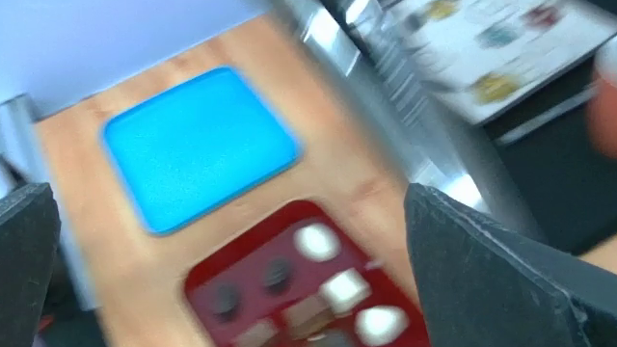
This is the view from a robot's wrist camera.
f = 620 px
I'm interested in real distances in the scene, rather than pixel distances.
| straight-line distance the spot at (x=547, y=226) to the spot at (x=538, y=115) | 12.6 centimetres. |
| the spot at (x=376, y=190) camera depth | 61.4 centimetres. |
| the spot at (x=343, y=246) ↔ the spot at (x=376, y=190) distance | 7.0 centimetres. |
